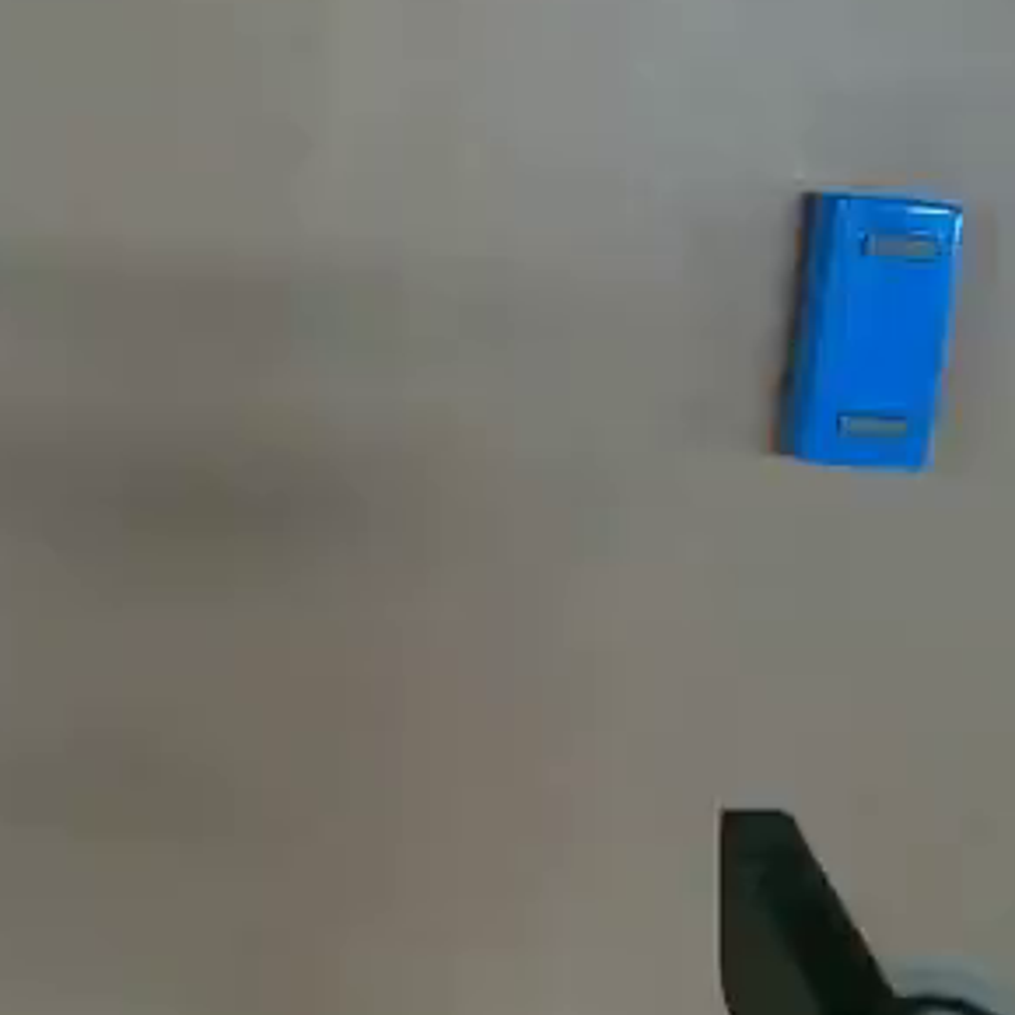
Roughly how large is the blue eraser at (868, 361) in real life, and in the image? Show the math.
True size ~ 10.6 cm
Opposite edges: (857, 463), (886, 199)
Size in pixels = sqrt((886 - 857)**2 + (463 - 199)**2) = 266 px
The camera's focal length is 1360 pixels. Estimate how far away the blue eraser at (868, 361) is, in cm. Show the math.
Distance = focal length * true size / size in pixels = 1360 * 10.6 / 266 = 54.2 cm
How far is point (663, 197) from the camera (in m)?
0.562
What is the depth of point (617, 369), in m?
0.572
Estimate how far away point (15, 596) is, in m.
0.597
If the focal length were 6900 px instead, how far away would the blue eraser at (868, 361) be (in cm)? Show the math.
Distance = focal length * true size / size in pixels = 6900 * 10.6 / 266 = 275.0 cm
